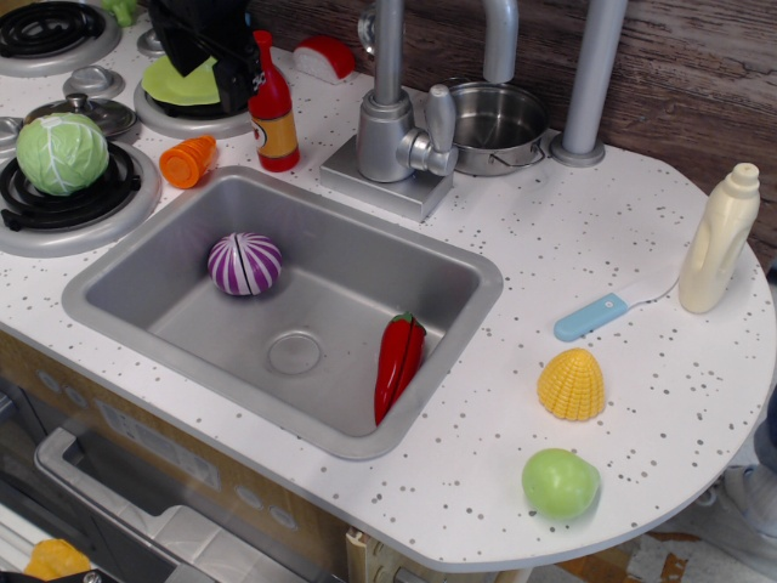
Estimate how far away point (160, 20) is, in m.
0.474
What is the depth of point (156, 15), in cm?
47.3
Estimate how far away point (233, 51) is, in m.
0.443
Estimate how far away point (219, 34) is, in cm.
44.8
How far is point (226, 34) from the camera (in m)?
0.448
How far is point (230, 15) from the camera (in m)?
0.455
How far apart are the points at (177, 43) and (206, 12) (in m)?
0.065
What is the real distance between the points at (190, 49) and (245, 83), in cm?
7.3
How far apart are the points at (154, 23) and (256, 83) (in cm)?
8.5
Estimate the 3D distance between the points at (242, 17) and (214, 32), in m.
0.020
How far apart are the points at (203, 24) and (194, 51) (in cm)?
7.4
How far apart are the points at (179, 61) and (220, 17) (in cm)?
7.1
